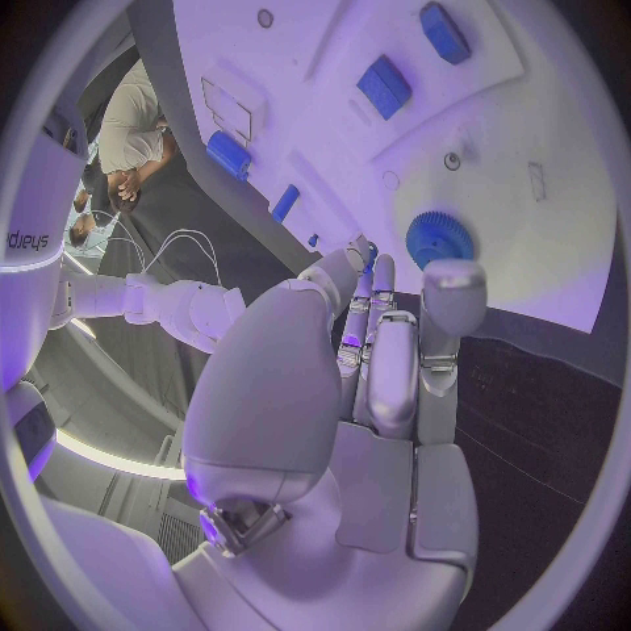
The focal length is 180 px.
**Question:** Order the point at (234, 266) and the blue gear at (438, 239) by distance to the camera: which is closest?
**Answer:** The blue gear at (438, 239)

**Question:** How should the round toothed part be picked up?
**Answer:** Grip it gently by its outer rim.

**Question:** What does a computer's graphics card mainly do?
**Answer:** It renders images for the display.

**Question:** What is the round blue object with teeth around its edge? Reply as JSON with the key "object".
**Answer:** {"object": "gear"}

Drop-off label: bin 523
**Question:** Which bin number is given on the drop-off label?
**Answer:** Bin 523

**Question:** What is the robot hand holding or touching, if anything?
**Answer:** The robot hand seems to have a small blue piece at its fingertips.

